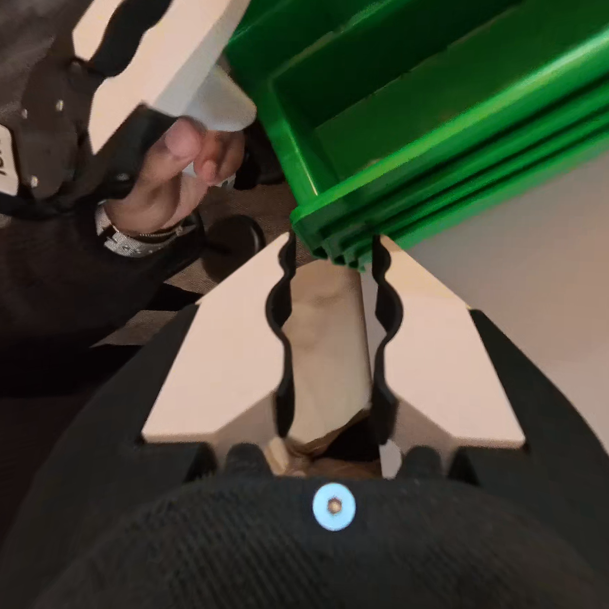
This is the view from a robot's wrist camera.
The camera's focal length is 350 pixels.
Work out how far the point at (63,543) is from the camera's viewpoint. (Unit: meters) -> About 0.057 m from the camera.
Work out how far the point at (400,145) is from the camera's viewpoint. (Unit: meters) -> About 0.215 m from the camera.
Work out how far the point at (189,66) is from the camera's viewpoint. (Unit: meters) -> About 0.125 m from the camera.
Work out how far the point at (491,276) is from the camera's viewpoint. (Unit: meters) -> About 0.243 m from the camera.
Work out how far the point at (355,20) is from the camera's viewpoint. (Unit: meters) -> About 0.168 m from the camera.
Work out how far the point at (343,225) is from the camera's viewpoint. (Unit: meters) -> About 0.138 m from the camera.
